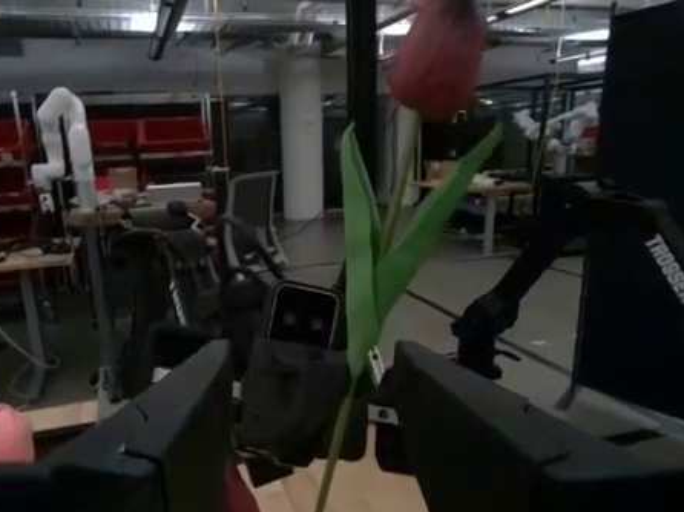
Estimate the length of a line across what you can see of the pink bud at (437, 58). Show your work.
Real size ≈ 3.3 cm
Endpoints: (396, 49), (479, 67)
Apparent size = sqrt((479 - 396)^2 + (67 - 49)^2) = 85 px
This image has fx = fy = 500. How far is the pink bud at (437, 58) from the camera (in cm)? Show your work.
Distance from the camera = focal length * real size / apparent size = 500 * 3.3 / 85 = 19.4 cm
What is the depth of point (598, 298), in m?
2.333
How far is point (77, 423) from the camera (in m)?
0.808
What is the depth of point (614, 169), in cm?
202.3
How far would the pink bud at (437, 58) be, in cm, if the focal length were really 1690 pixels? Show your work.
Distance from the camera = focal length * real size / apparent size = 1690 * 3.3 / 85 = 65.6 cm
